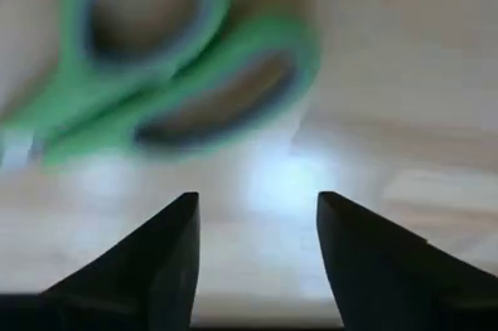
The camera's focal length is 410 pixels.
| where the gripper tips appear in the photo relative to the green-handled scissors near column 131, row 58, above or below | below |
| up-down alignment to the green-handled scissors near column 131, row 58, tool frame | up by 36 mm |
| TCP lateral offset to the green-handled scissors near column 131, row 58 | left by 38 mm |
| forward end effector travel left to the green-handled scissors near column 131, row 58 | 27 mm |
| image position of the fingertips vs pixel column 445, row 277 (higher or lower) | higher |
